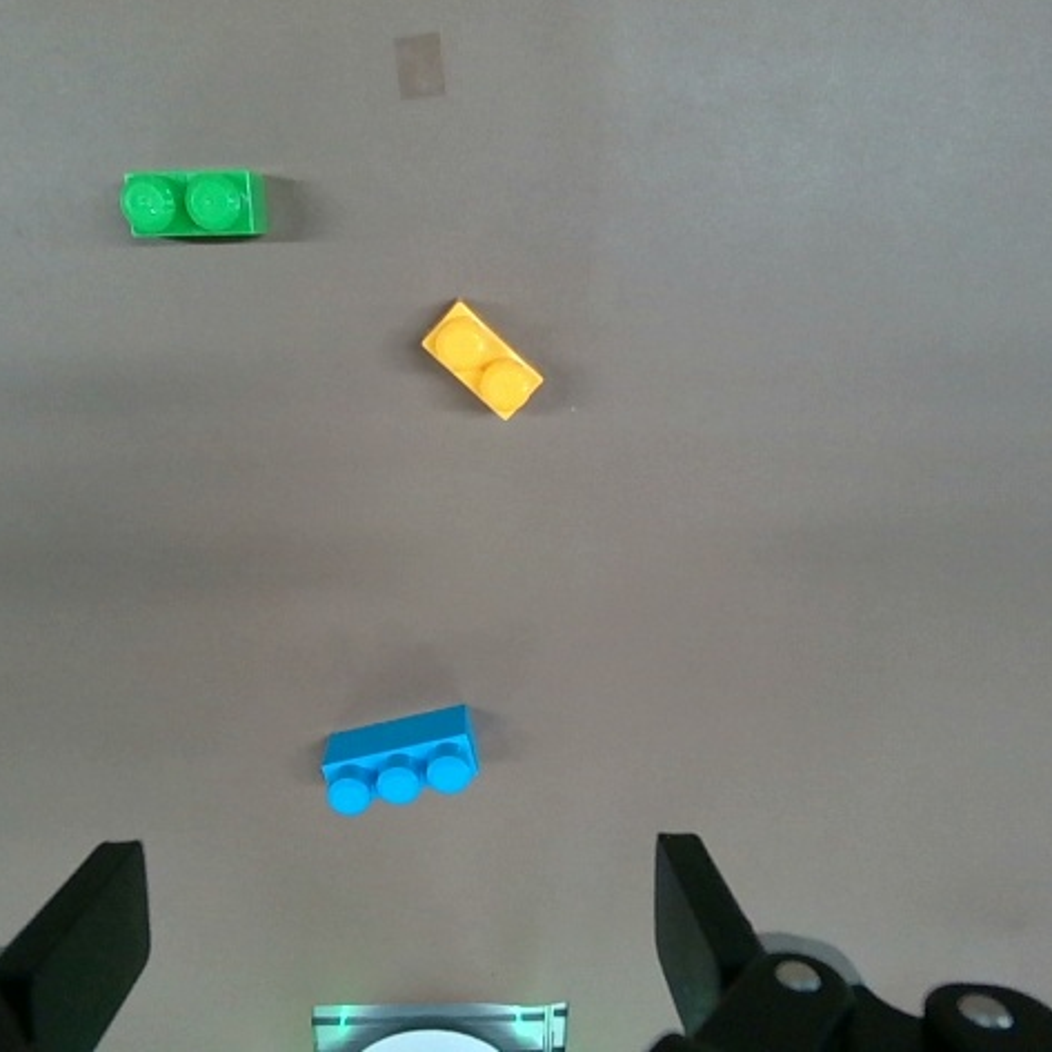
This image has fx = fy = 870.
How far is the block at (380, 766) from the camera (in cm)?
54.0
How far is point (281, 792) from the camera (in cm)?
58.9
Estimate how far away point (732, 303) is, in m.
0.49
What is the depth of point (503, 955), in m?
0.64
